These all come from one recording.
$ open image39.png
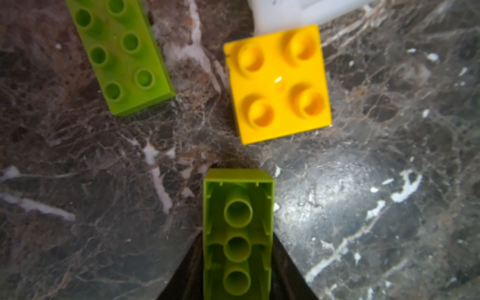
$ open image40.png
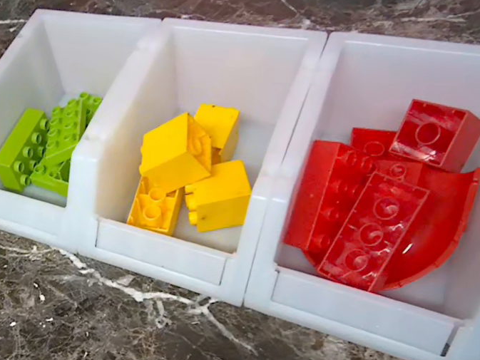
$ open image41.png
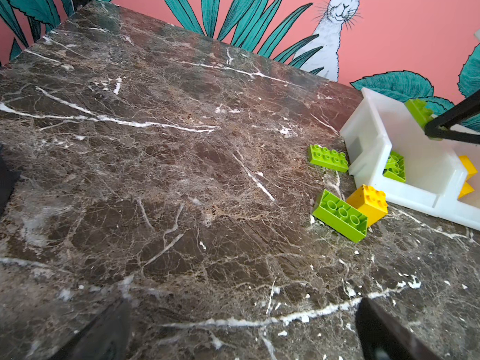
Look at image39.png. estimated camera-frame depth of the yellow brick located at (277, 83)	5.5 centimetres
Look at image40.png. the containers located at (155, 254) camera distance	31.3 centimetres
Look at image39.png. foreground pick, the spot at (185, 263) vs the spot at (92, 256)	The spot at (185, 263)
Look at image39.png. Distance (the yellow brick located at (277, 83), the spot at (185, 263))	7.5 centimetres
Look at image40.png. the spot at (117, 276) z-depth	34.6 centimetres
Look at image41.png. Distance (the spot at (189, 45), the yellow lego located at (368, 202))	42.4 centimetres
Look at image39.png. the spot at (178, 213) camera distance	9.9 centimetres
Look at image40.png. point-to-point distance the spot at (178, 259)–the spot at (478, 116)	21.1 centimetres
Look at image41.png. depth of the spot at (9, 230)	19.6 centimetres
